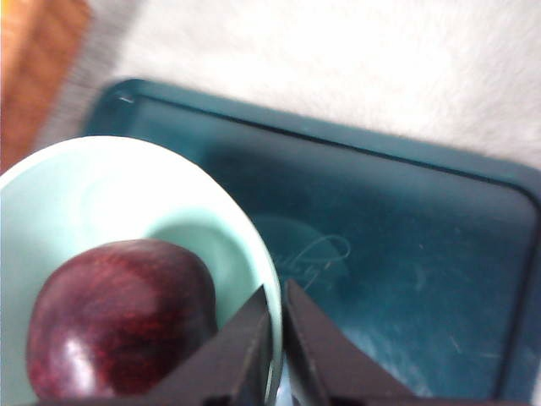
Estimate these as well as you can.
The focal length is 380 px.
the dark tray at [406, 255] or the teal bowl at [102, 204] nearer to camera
The teal bowl.
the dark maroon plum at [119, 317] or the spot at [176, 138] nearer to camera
The dark maroon plum at [119, 317].
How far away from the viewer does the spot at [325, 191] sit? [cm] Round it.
Approx. 20 cm.
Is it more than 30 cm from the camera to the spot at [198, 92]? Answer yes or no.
No.
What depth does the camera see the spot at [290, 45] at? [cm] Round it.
Approx. 22 cm.
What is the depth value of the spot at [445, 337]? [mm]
Approx. 172 mm.
